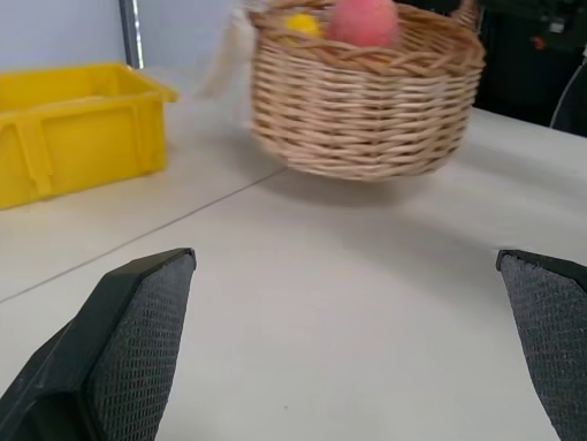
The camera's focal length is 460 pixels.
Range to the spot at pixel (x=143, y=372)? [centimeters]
7.4
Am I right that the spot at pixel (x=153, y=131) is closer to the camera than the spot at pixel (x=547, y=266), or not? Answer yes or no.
no
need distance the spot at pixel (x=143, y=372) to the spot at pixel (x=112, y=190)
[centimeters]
33.1
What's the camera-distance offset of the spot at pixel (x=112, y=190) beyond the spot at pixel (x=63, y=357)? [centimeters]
31.5
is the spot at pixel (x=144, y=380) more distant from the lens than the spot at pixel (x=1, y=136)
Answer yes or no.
no
